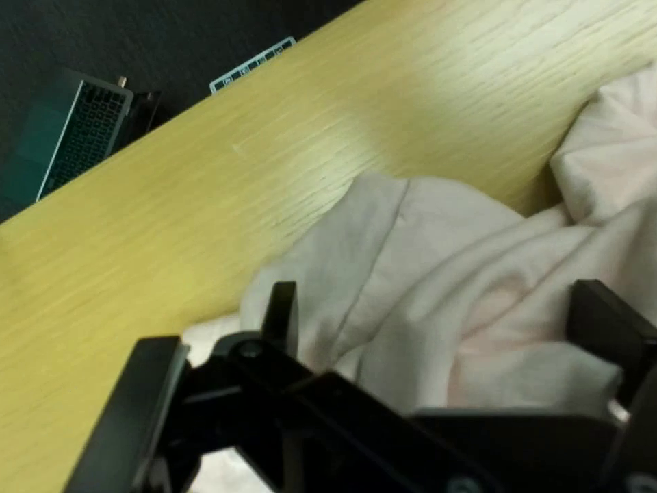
less depth (pixel 578,385 vs pixel 411,208): pixel 578,385
more remote of pixel 137,222 and pixel 52,150: pixel 52,150
pixel 202,240 behind pixel 566,430 (depth): 6.6 in
Distance (pixel 52,150, pixel 578,385): 46.4 in
pixel 510,59 z distance from camera: 9.3 in
3D dist pixel 566,430 to pixel 411,208: 4.7 in
